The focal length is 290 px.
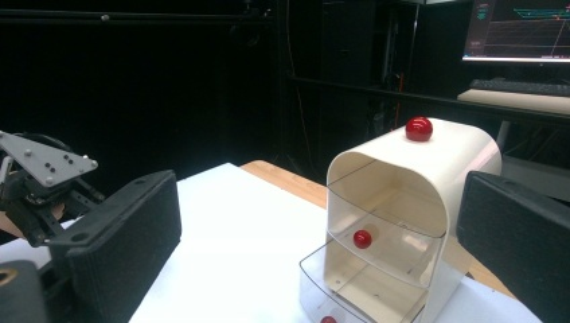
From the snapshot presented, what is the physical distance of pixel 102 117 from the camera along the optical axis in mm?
1104

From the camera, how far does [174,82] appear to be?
4.113ft

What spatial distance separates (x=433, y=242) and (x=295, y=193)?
39.3cm

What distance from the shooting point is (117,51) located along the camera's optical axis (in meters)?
1.073

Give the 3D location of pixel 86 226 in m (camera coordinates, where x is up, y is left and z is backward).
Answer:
(-0.014, 0.041, -0.061)

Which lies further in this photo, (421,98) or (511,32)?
(511,32)

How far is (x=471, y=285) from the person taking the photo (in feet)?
1.213

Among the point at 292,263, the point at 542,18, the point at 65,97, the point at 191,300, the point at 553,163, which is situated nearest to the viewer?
the point at 191,300

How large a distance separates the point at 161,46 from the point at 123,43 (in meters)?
0.147

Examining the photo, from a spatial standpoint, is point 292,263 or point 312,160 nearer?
point 292,263

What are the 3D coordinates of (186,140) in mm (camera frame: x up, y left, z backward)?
(96, 462, -1373)

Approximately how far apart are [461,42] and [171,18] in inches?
65.48

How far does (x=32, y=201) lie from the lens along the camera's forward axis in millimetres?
325

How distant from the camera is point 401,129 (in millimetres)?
307

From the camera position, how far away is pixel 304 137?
1594 mm

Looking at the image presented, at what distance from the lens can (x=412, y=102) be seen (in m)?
1.071

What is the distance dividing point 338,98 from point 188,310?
53.98 inches

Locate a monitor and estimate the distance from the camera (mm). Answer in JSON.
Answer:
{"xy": [516, 31], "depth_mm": 1246}
